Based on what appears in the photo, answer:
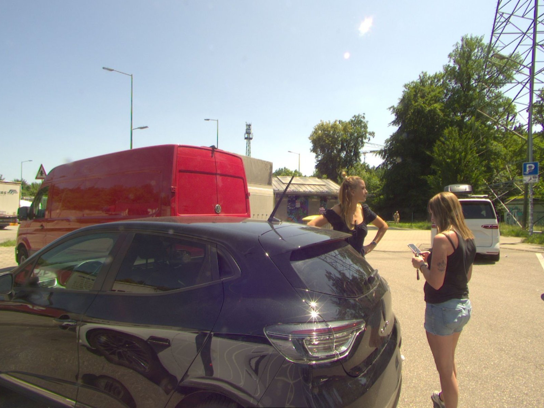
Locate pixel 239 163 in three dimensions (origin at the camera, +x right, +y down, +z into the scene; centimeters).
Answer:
(-60, -71, 612)

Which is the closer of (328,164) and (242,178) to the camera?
(242,178)

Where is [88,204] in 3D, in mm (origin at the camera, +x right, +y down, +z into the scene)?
(-3449, 20, 6275)

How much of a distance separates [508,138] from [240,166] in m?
59.3

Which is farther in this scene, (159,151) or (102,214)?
(102,214)

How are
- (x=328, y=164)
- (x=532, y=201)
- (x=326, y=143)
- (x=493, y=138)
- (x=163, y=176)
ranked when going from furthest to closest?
(x=328, y=164) > (x=326, y=143) > (x=493, y=138) > (x=532, y=201) > (x=163, y=176)

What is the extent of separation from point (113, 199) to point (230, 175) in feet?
6.69

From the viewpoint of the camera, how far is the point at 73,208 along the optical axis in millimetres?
6600

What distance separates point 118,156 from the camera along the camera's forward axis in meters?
5.85

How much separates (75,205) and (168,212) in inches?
114

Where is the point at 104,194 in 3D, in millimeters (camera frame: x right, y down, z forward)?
(-2974, -156, 5946)

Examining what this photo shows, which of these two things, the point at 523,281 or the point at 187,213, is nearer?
the point at 187,213

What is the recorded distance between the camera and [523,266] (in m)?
9.30

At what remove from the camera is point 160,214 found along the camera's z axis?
495 centimetres

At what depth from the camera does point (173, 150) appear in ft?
16.5

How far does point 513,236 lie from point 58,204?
22025 millimetres

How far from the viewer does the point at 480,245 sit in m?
2.14

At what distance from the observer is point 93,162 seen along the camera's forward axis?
6346 mm

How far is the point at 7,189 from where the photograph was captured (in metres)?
28.5

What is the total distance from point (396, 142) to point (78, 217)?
53.0 m

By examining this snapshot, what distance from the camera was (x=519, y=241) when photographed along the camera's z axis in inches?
656

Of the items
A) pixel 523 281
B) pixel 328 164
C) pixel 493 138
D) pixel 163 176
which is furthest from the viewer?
pixel 328 164

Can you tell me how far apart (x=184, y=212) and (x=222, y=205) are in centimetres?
78
